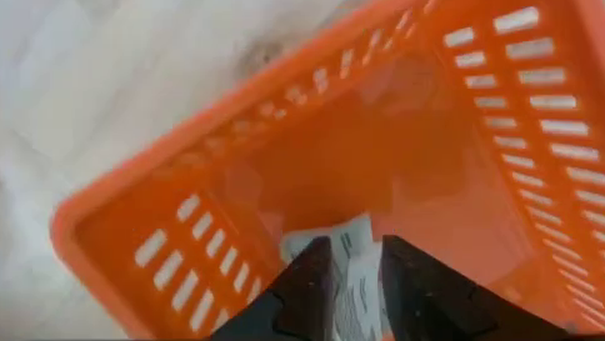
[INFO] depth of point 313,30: 0.122 meters
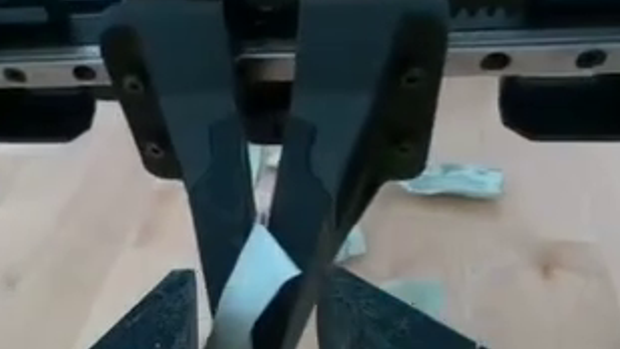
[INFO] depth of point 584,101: 0.181 meters
